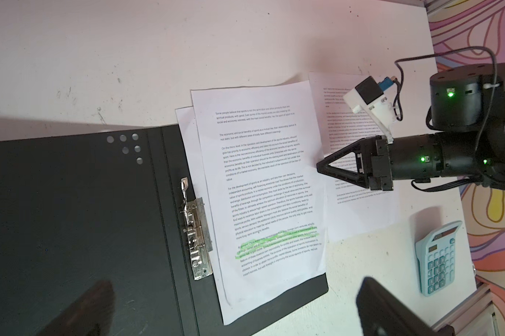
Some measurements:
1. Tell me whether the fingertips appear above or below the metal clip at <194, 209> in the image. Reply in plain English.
The fingertips appear below the metal clip at <194, 209> in the image.
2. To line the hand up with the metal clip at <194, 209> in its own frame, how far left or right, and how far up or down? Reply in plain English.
You'd move 0.047 m left and 0.125 m down.
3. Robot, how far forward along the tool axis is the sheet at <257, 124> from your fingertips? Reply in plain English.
Approx. 0.320 m.
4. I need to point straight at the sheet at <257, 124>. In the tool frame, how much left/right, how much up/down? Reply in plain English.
Shift 0.048 m right and 0.049 m down.
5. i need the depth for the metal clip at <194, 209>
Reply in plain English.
That's 0.338 m.
